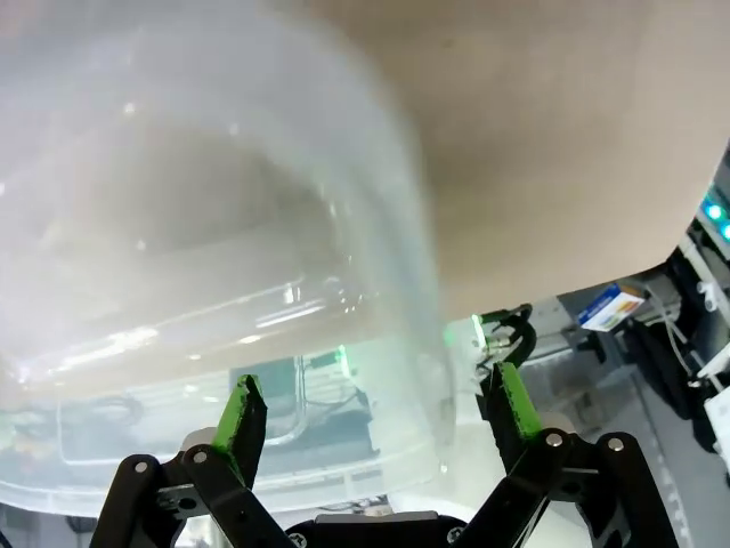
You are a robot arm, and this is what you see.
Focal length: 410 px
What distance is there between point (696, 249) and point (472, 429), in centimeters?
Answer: around 133.5 cm
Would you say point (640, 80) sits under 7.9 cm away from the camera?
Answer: no
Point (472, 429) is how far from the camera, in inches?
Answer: around 12.5 in
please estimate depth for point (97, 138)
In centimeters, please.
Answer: around 11.9 cm
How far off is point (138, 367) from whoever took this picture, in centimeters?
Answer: around 23.5 cm
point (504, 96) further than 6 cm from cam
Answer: yes
